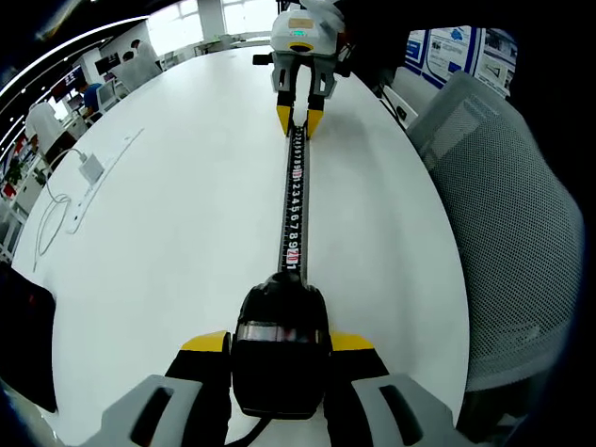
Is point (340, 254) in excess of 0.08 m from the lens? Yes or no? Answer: Yes.
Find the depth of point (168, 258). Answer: Roughly 0.173 m.
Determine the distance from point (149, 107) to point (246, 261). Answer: Roughly 0.639 m.
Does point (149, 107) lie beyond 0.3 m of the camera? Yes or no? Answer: Yes.
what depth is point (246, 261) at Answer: Roughly 0.177 m.
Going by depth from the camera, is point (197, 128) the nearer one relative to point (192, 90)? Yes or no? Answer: Yes.
